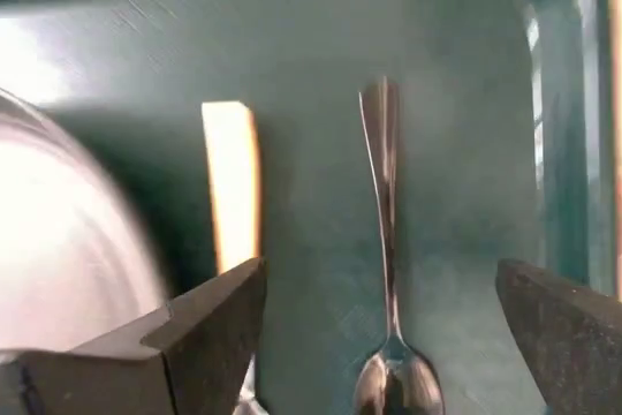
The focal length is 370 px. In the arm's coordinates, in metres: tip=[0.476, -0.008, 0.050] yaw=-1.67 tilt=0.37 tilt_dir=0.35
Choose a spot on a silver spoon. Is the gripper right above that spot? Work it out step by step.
Silver spoon: at (382, 220)
Going straight down, the gripper lands at: (396, 253)
Gap right in the image ≈ -0.005 m
Gap up in the image ≈ 0.014 m
Image right, in the arm's axes = (cos(yaw), sin(yaw)) = (cos(-1.67), sin(-1.67)) = (-0.099, -0.995)
Image up, in the arm's axes = (-sin(yaw), cos(yaw)) = (0.995, -0.099)
Move = gap right * image right + gap up * image up = -0.005 * (-0.099, -0.995) + 0.014 * (0.995, -0.099) = (0.014, 0.004) m
New position = tip + move = (0.476, -0.008) + (0.014, 0.004) = (0.490, -0.004) m
Distance to move = sqrt(0.014^2 + 0.004^2) = 0.015 m
Lined up (within 0.02 m)? 0.015 < 0.02, so yes
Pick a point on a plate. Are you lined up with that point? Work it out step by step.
Plate: at (50, 254)
Going straight down, the gripper lands at: (396, 253)
Gap right in the image ≈ -0.167 m
Gap up in the image ≈ -0.004 m
Image right, in the arm's axes = (cos(yaw), sin(yaw)) = (cos(-1.67), sin(-1.67)) = (-0.099, -0.995)
Image up, in the arm's axes = (-sin(yaw), cos(yaw)) = (0.995, -0.099)
Move = gap right * image right + gap up * image up = -0.167 * (-0.099, -0.995) + (-0.004) * (0.995, -0.099) = (0.013, 0.167) m
New position = tip + move = (0.476, -0.008) + (0.013, 0.167) = (0.489, 0.159) m
Distance to move = sqrt(0.013^2 + 0.167^2) = 0.168 m
Lined up (within 0.02 m)? 0.168 >= 0.02, so no
